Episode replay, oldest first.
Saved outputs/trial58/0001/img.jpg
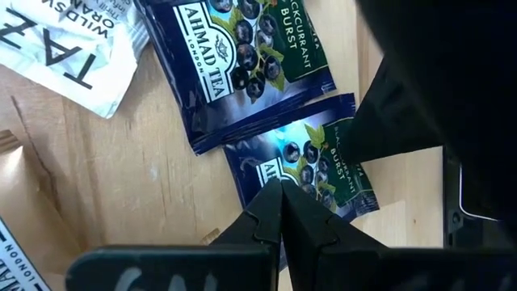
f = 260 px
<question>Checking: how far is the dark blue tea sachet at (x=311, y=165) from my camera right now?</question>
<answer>The depth of the dark blue tea sachet at (x=311, y=165) is 11.3cm.</answer>
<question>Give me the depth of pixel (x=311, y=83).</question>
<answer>Looking through the camera, pixel (x=311, y=83) is about 11.1cm away.</answer>
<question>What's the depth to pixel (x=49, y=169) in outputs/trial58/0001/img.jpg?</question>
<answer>Relative to the camera, pixel (x=49, y=169) in outputs/trial58/0001/img.jpg sits at a depth of 7.5cm.</answer>
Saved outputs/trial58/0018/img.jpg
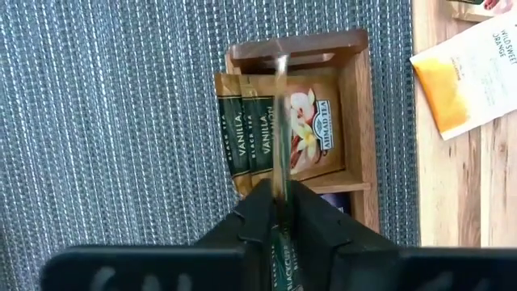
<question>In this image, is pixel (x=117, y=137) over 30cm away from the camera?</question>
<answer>No.</answer>
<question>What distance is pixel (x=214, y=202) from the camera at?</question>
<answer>The depth of pixel (x=214, y=202) is 20.7cm.</answer>
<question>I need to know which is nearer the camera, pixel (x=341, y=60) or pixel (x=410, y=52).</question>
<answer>Depth-wise, of pixel (x=341, y=60) and pixel (x=410, y=52), the nearer is pixel (x=341, y=60).</answer>
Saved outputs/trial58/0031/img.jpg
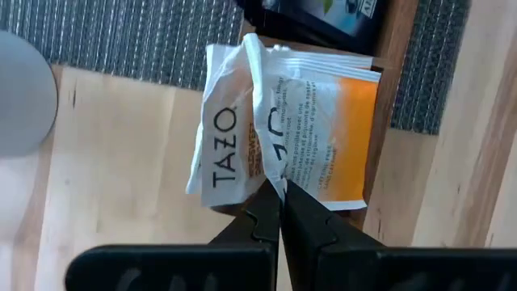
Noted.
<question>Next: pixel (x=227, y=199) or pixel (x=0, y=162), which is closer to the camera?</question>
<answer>The nearer to the camera, of pixel (x=227, y=199) and pixel (x=0, y=162), is pixel (x=227, y=199).</answer>
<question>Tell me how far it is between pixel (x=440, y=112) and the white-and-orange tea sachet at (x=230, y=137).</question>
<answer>The segment joining pixel (x=440, y=112) and the white-and-orange tea sachet at (x=230, y=137) has a length of 14.3cm.</answer>
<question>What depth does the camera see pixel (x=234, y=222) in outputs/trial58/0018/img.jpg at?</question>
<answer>The camera is separated from pixel (x=234, y=222) in outputs/trial58/0018/img.jpg by 6.9cm.</answer>
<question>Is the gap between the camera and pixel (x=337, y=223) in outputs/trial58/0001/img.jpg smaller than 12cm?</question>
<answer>Yes.</answer>
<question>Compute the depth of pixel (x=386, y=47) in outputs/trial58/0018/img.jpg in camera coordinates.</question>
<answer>The scene depth at pixel (x=386, y=47) in outputs/trial58/0018/img.jpg is 18.4cm.</answer>
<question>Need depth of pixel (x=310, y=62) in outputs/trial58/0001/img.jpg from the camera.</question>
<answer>In camera coordinates, pixel (x=310, y=62) in outputs/trial58/0001/img.jpg has a depth of 11.0cm.</answer>
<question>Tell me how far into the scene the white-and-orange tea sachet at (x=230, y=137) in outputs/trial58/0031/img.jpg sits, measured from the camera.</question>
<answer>The camera sees the white-and-orange tea sachet at (x=230, y=137) in outputs/trial58/0031/img.jpg at a depth of 10.1cm.</answer>
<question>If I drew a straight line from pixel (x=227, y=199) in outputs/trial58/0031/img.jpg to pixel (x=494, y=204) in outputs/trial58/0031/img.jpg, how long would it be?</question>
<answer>Taking depth into account, pixel (x=227, y=199) in outputs/trial58/0031/img.jpg and pixel (x=494, y=204) in outputs/trial58/0031/img.jpg are 17.4cm apart.</answer>
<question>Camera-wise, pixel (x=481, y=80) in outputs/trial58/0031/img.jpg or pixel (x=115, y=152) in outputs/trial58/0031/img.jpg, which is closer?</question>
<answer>Between pixel (x=481, y=80) in outputs/trial58/0031/img.jpg and pixel (x=115, y=152) in outputs/trial58/0031/img.jpg, the one closer to the camera is pixel (x=481, y=80) in outputs/trial58/0031/img.jpg.</answer>
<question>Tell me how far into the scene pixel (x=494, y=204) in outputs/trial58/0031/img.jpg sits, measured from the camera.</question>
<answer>The distance from the camera to pixel (x=494, y=204) in outputs/trial58/0031/img.jpg is 16.5cm.</answer>
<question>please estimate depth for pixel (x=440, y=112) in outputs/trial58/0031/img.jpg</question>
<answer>Measured from the camera, pixel (x=440, y=112) in outputs/trial58/0031/img.jpg is 16.5cm away.</answer>
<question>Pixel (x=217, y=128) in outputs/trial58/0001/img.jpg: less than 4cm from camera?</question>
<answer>No.</answer>
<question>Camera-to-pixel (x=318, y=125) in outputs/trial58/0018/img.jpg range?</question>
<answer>The distance from the camera to pixel (x=318, y=125) in outputs/trial58/0018/img.jpg is 16.0cm.</answer>
